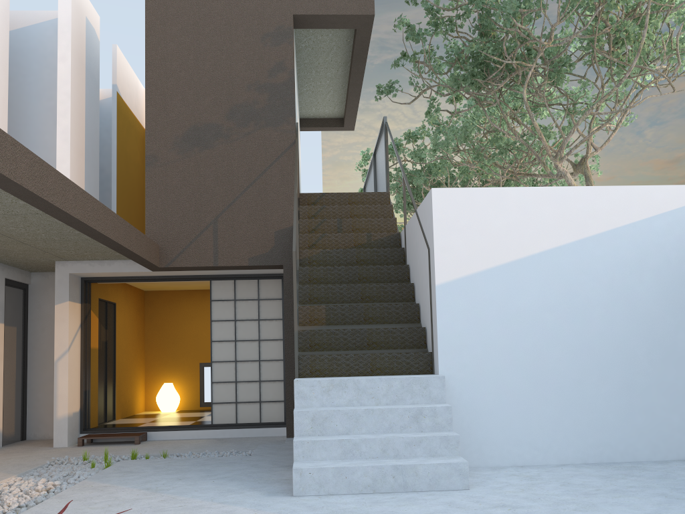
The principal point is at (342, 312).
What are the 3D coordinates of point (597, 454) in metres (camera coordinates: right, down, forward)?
(2.03, 1.13, 4.70)

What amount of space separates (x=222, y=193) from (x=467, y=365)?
3.70 metres

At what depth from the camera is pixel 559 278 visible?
15.7 ft

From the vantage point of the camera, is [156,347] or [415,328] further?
[156,347]

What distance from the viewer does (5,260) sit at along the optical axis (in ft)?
22.5

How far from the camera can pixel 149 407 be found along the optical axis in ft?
32.9

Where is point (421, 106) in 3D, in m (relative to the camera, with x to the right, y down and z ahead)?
(2.57, -6.76, 19.32)

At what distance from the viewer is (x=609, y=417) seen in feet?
15.5

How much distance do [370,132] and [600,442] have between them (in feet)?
53.8

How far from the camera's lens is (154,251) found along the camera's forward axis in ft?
21.7

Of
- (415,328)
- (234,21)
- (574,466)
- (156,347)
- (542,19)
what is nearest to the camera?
(574,466)

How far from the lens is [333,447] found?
406 centimetres

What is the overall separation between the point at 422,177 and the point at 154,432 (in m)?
7.54

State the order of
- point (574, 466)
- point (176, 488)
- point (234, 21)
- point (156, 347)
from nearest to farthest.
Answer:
point (176, 488)
point (574, 466)
point (234, 21)
point (156, 347)

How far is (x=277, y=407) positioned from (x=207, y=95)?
12.7ft

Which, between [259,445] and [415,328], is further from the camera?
[259,445]

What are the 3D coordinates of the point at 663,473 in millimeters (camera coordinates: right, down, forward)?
(2297, 1150, 4230)

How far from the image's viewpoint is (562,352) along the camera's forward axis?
4.75m

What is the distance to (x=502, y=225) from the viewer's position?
481cm

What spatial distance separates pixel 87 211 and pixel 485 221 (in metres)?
3.17

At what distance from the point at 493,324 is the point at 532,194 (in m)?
1.13

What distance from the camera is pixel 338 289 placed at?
5.64 metres

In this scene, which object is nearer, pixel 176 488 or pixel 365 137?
pixel 176 488
